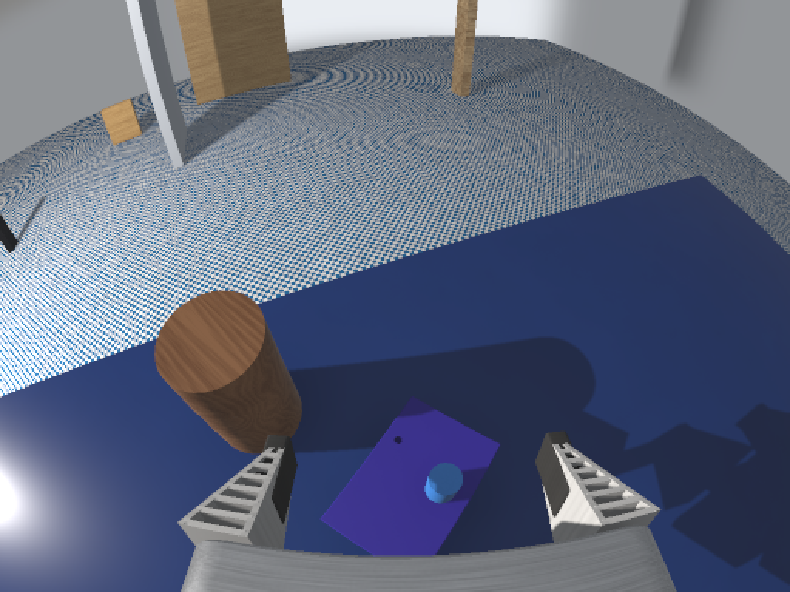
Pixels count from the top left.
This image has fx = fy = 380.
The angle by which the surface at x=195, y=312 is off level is 0°.
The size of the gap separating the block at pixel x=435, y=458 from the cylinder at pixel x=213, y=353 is 2.2 inches.
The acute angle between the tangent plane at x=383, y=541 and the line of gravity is 90°.
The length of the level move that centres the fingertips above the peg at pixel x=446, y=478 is 0.5 inches.
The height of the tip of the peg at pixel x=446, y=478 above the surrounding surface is 0.8 inches.
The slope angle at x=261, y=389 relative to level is 90°.
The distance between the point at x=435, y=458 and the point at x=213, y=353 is 4.6 inches.
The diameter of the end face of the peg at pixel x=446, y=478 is 0.6 inches.
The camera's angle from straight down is 41°.
